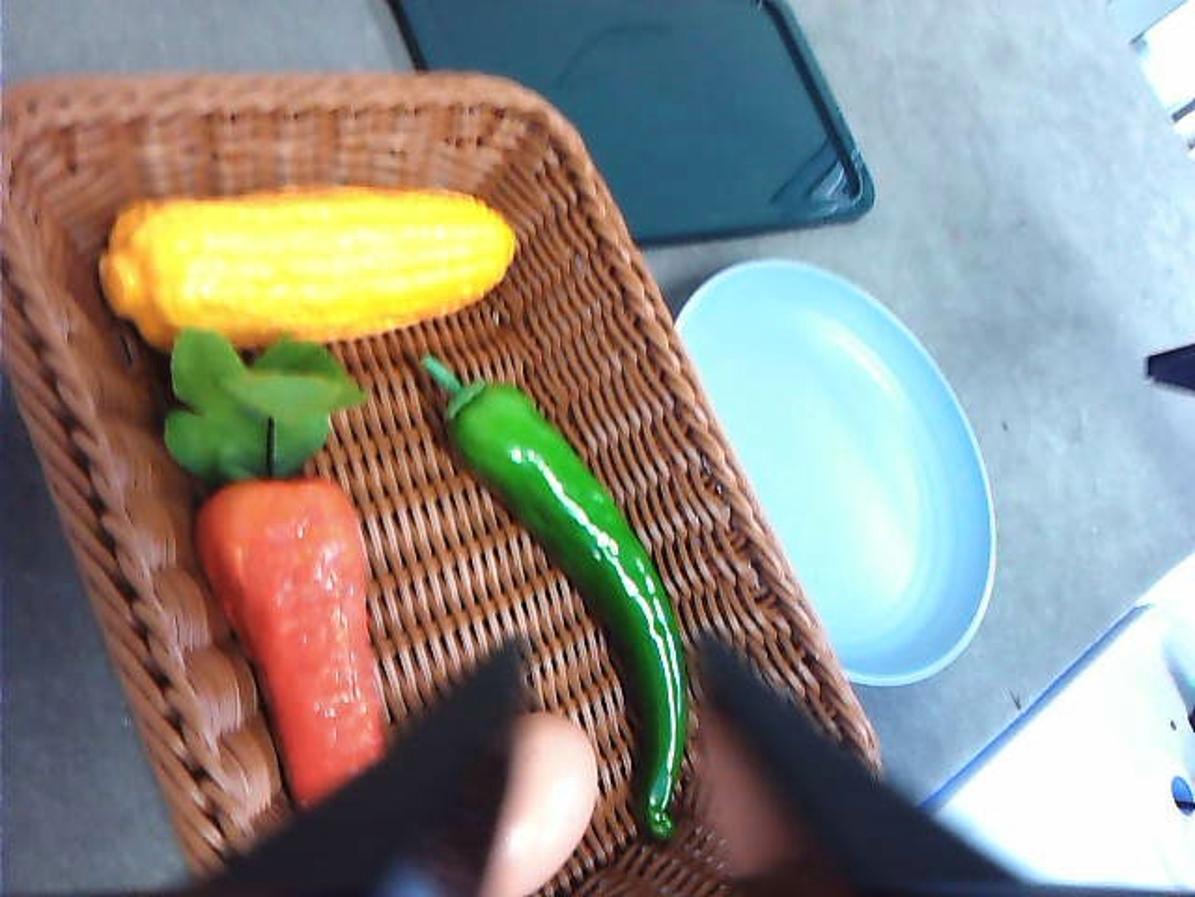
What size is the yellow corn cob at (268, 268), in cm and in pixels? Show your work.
Physical size ≈ 13.3 cm
Edge pixels: (101, 280), (515, 252)
Size in the image = √((515 − 101)² + (280 − 252)²) = 415 px
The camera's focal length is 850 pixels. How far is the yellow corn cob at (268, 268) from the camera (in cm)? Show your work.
Depth = focal length × physical size ÷ size in the image = 850 × 13.3 ÷ 415 = 27.2 cm
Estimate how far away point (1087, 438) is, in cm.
55.8
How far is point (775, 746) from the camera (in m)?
0.09
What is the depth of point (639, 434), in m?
0.32
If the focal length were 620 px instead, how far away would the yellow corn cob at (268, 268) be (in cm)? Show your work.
Depth = focal length × physical size ÷ size in the image = 620 × 13.3 ÷ 415 = 19.9 cm
